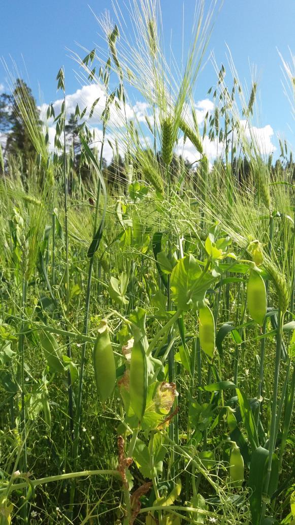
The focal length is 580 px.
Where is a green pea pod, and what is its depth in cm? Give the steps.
Position in the image: (104, 364)
Edges: (102, 320), (104, 401)
Size in the image = √((104 − 102)² + (401 − 320)²) = 81 px
True size ≈ 5.3 cm
Distance from the camera = focal length × true size / size in the image = 580 × 5.3 / 81 = 38.0 cm
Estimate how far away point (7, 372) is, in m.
0.62
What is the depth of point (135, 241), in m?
0.63
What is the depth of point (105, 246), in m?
0.75
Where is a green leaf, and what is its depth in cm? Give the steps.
Position in the image: (248, 419)
Edges: (238, 388), (255, 448)
Size in the image = √((255 − 238)² + (448 − 388)²) = 62 px
True size ≈ 5.8 cm
Distance from the camera = focal length × true size / size in the image = 580 × 5.8 / 62 = 54.3 cm
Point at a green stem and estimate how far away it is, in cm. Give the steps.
Position in the image: (86, 332)
Edges: (70, 508), (104, 127)
Size in the image = √((104 − 70)² + (508 − 127)²) = 383 px
True size ≈ 39.1 cm
Distance from the camera = focal length × true size / size in the image = 580 × 39.1 / 383 = 59.2 cm
